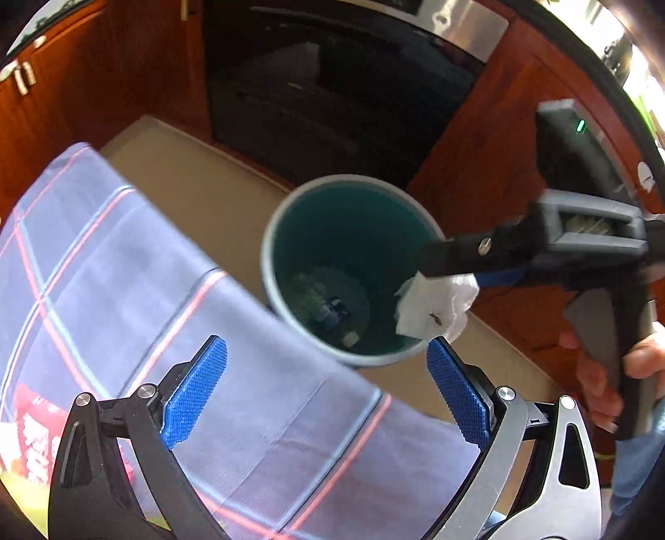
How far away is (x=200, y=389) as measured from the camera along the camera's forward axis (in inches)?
3.17

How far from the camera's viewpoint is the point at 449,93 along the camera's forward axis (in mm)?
301

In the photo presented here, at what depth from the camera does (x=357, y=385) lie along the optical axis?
194 mm

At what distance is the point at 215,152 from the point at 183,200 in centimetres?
22.6

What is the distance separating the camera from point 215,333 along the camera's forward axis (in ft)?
0.61

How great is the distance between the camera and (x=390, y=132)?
441mm

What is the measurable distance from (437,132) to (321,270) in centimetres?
34.6

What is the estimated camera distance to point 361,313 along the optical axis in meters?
0.50

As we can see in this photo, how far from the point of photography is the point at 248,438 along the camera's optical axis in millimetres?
161

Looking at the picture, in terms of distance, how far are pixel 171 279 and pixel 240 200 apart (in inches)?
23.90

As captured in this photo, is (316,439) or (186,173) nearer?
(316,439)

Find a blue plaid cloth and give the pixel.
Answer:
(125, 270)

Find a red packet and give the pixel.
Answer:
[38, 420]

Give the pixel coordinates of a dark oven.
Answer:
(333,83)

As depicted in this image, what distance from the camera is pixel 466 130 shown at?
0.33 meters

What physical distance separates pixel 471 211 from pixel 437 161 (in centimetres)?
12.3

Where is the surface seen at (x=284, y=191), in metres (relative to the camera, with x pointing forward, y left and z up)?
(0.783, 0.134, 0.255)

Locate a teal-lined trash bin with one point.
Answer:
(266, 258)

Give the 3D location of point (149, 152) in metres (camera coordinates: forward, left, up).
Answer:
(0.741, 0.688, 0.463)

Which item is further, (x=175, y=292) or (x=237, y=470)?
(x=175, y=292)

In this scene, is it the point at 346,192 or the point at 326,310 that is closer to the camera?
the point at 346,192
